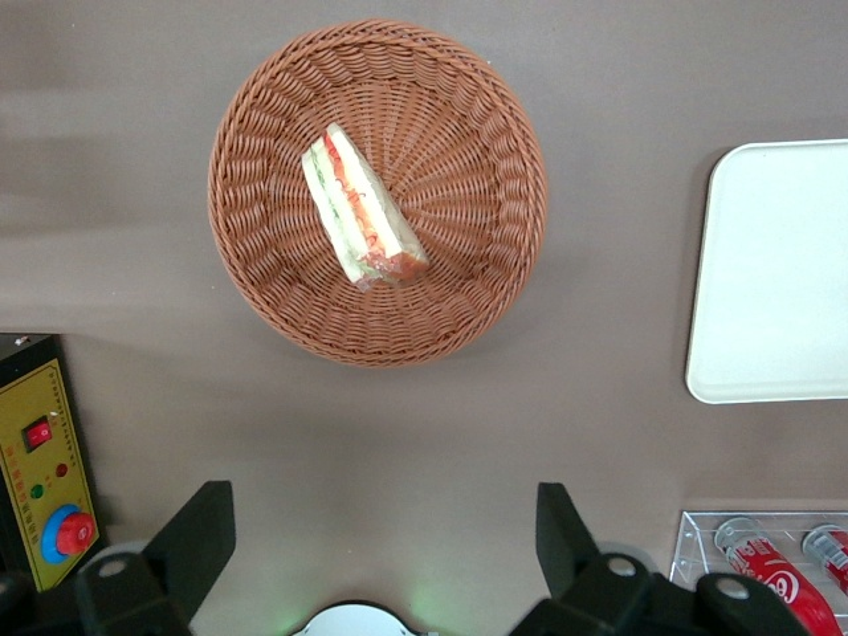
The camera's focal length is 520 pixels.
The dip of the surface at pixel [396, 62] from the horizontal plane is 64 degrees.
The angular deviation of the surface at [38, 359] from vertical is 1 degree.
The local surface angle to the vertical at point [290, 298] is 30 degrees.
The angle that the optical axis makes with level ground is 72 degrees.
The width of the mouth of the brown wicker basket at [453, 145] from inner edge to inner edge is 272 millimeters.
